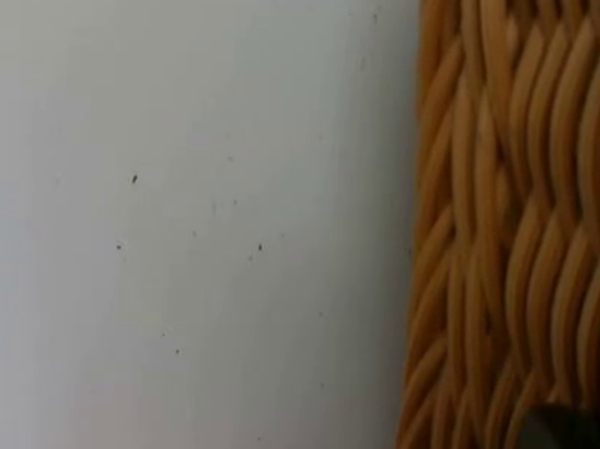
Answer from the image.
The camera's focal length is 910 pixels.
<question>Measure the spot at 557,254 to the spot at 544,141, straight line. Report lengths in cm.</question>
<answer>1.6 cm</answer>
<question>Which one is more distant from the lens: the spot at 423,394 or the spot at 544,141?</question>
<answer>the spot at 423,394</answer>
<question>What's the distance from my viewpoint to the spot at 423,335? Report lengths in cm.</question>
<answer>15.5 cm</answer>
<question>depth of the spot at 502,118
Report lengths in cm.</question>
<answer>13.0 cm</answer>
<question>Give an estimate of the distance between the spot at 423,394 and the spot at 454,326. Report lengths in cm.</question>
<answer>1.9 cm</answer>
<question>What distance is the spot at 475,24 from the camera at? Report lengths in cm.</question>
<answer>13.3 cm</answer>
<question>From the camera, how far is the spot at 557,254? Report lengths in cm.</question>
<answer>12.5 cm</answer>
